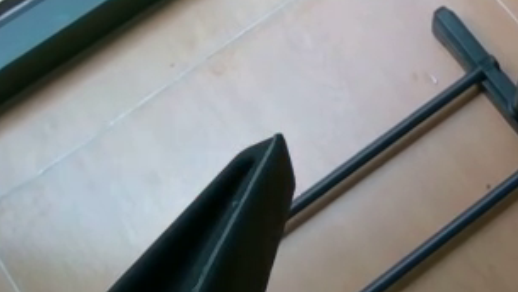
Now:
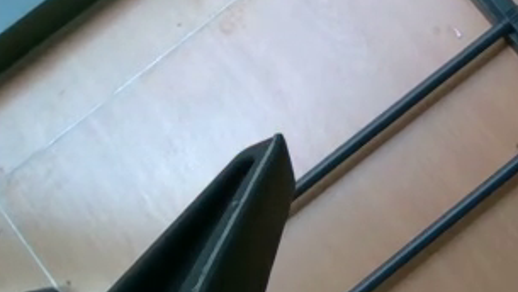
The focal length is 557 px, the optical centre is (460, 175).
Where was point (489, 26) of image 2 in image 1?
[464, 73]
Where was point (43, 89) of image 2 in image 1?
[37, 121]
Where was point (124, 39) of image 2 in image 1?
[119, 77]
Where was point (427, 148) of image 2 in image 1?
[401, 187]
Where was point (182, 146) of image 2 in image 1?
[167, 179]
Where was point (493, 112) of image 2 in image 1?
[465, 154]
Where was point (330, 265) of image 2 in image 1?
out of view
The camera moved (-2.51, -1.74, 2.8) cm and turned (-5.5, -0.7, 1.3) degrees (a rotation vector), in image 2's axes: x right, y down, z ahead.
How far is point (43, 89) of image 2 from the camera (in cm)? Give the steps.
Same point in image 1: (37, 121)
Lens distortion: too large to triangulate
Depth by eye ≈ 68.4 cm
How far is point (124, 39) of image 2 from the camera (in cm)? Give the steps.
Same point in image 1: (119, 77)
Lens distortion: small
Without the rotation = (119, 77) rotated by (5.5, 0.7, -1.3) degrees = (118, 30)
Shift in y = 30 − 39 = -9 px, too small to triangulate
Depth by eye ≈ 68.6 cm
